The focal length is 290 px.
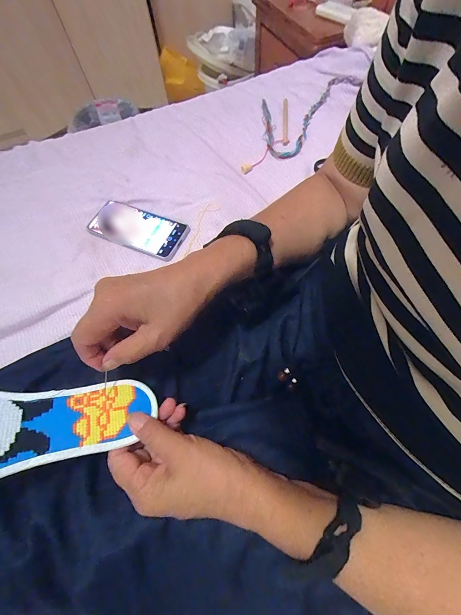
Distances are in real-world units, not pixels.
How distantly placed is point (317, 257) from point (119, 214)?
0.35 metres

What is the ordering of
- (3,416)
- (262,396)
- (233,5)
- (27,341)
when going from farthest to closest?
(233,5) > (27,341) > (262,396) > (3,416)

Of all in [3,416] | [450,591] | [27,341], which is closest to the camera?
[450,591]

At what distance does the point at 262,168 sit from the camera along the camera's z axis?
0.55 m

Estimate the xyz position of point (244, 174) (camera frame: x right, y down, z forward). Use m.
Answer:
(0.026, -0.251, 0.542)

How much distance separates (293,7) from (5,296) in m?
1.18

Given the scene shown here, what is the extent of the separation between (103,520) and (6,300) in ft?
1.14

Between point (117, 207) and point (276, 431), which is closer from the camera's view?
point (276, 431)

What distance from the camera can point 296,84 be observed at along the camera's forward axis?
0.70 metres

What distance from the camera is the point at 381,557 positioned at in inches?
7.31

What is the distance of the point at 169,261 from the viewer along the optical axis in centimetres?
46.1

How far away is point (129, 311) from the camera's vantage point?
0.694ft

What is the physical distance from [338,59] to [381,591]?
0.95 m

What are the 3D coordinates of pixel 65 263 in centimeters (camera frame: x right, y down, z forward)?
(-26.2, -7.0, 45.4)

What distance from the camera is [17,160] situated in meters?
0.57

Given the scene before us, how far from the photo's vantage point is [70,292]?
0.42 m

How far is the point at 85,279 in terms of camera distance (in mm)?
437

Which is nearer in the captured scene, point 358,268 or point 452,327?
point 452,327

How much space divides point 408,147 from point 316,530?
249mm

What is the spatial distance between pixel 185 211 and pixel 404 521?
0.48 meters

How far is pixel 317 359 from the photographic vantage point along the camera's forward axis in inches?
10.94

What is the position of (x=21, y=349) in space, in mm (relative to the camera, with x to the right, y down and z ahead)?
(-288, 57, 394)

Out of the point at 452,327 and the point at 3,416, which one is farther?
the point at 3,416
